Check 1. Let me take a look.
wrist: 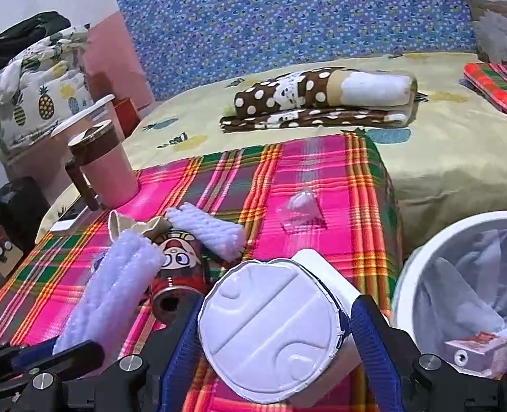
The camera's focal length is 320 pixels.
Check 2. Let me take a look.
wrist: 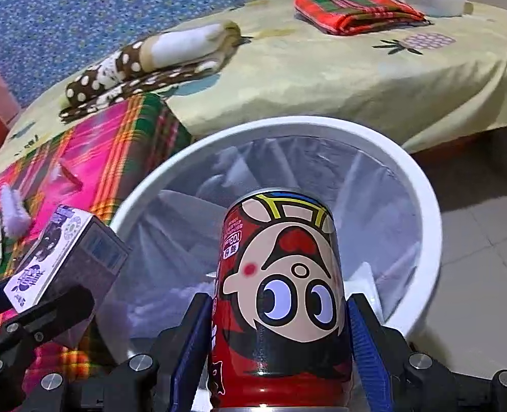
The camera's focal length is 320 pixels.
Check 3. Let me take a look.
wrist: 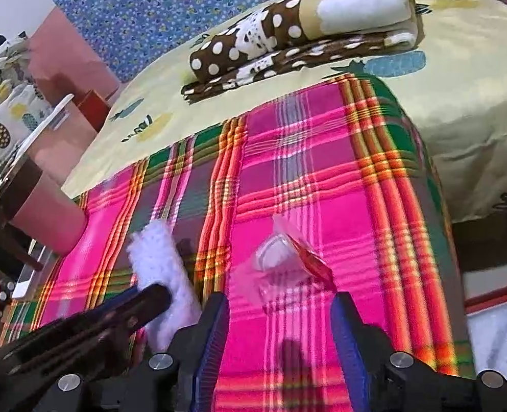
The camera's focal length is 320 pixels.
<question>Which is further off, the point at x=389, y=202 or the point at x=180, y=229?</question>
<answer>the point at x=180, y=229</answer>
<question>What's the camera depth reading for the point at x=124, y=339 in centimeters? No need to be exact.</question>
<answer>~13 cm</answer>
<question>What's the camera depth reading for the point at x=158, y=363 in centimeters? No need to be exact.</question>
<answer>~7 cm</answer>
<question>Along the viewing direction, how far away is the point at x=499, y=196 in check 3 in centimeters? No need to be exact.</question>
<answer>~33 cm</answer>
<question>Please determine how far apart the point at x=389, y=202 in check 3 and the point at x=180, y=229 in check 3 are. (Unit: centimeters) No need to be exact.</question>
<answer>~17 cm</answer>
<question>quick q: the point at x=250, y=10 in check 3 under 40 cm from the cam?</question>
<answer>nope</answer>
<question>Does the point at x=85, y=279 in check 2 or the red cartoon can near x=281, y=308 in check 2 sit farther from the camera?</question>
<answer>the point at x=85, y=279 in check 2</answer>
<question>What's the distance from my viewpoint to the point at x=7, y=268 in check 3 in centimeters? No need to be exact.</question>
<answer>~90 cm</answer>
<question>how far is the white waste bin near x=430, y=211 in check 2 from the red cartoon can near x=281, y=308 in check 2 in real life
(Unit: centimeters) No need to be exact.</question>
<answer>~12 cm</answer>
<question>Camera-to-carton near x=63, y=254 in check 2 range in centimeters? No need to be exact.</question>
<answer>~13 cm</answer>
